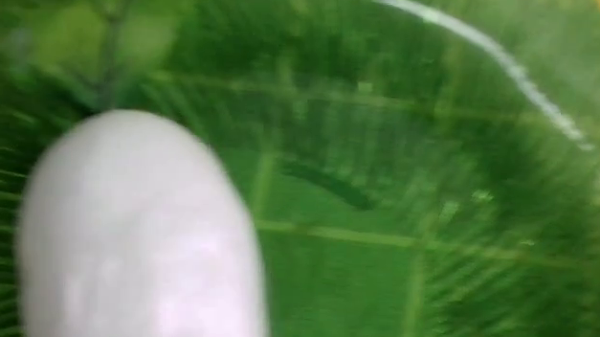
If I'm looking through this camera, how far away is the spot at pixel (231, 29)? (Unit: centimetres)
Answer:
23.1 cm
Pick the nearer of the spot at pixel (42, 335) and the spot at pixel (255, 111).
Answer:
The spot at pixel (42, 335)
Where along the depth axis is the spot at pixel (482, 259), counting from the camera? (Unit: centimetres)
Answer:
23.6 cm
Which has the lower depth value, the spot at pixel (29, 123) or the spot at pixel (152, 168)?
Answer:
The spot at pixel (152, 168)
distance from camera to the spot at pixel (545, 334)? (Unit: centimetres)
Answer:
22.7 cm
